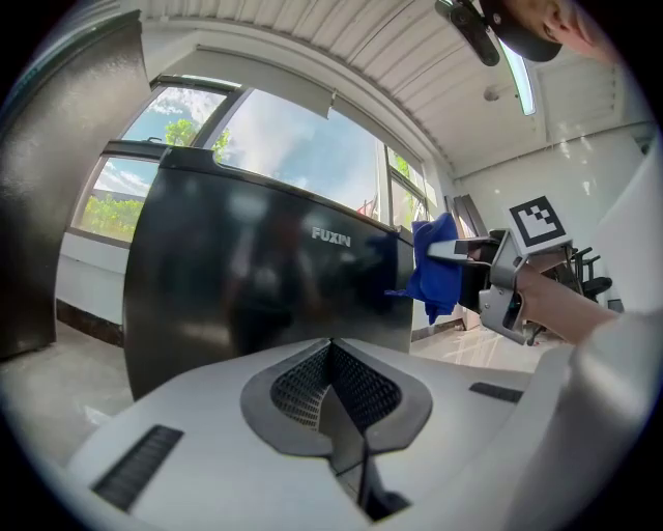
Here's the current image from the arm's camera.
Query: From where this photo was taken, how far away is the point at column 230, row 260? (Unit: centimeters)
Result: ~12.9 cm.
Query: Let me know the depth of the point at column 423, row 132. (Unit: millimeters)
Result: ~1802 mm.
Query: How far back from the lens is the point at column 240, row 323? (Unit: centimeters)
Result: ~12.8 cm.
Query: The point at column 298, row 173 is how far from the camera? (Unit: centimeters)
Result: ~112.9 cm.
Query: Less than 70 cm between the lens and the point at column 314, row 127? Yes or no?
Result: No.
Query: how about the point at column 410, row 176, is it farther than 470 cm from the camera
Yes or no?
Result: No.
